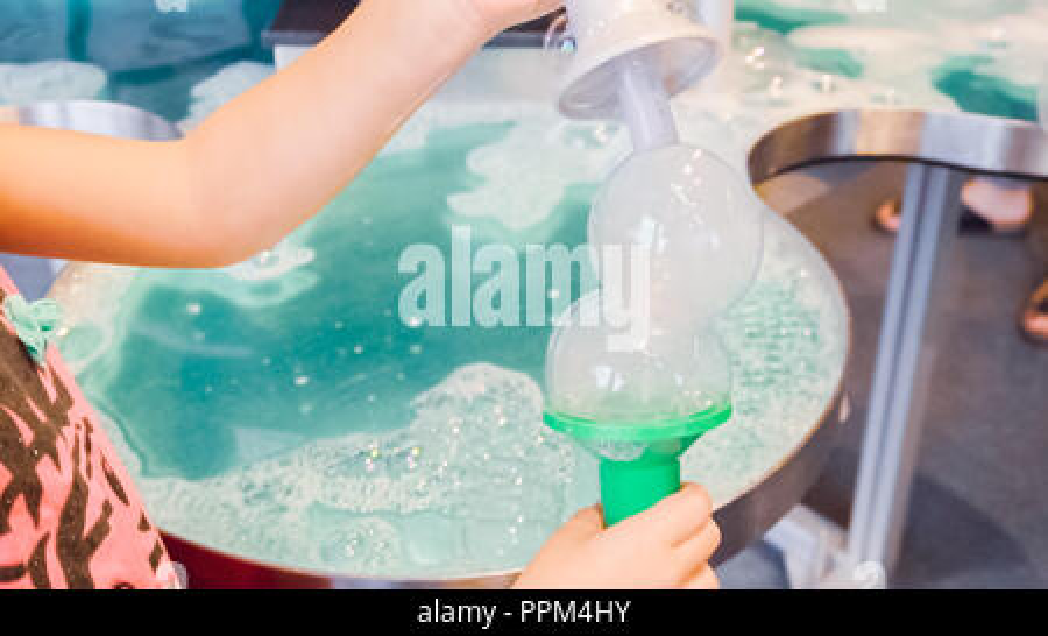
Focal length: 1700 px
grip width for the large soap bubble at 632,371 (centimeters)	8
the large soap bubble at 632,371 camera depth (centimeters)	69
